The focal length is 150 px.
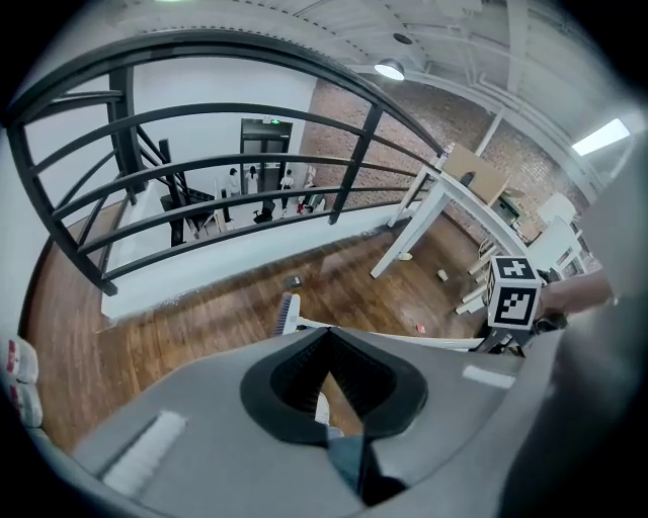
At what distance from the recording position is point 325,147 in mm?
4647

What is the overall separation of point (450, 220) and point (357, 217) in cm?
271.9

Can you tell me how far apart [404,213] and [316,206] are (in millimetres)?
4208

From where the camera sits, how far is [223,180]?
165.67 inches

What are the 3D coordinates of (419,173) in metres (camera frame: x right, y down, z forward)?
(0.866, -0.750, 1.165)

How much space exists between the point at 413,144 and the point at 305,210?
405.2 cm

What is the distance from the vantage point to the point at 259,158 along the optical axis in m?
0.490

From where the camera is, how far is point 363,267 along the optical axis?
1084mm

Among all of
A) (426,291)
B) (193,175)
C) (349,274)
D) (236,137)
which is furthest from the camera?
(236,137)

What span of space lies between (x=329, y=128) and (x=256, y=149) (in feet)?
8.826

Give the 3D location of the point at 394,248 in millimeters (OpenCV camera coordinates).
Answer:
(409, -41, 852)

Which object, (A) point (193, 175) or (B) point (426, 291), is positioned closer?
(B) point (426, 291)

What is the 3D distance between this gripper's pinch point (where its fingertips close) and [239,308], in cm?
73.0

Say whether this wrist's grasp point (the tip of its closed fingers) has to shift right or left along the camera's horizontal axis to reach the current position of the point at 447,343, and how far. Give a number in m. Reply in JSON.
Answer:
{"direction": "right", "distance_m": 0.224}

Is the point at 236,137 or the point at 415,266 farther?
the point at 236,137

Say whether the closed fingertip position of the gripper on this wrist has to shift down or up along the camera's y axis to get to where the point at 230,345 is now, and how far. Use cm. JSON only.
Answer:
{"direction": "down", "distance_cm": 34.0}

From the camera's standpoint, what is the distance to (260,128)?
13.667 ft

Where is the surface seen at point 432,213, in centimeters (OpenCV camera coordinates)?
(83.5, -32.1, 101.7)

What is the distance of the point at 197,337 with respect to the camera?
51.2cm

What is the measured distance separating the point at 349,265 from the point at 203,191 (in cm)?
541.2

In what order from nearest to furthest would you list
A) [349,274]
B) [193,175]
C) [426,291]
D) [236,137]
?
1. [349,274]
2. [426,291]
3. [193,175]
4. [236,137]

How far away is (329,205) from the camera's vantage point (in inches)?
210.62

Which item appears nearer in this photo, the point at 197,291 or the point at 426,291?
the point at 197,291

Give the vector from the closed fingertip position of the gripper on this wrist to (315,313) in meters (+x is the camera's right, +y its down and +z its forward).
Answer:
(-0.058, 0.250, 0.658)

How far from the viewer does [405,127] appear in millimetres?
2702

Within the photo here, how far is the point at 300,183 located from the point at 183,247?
6.205 meters

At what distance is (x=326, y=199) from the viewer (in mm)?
5372
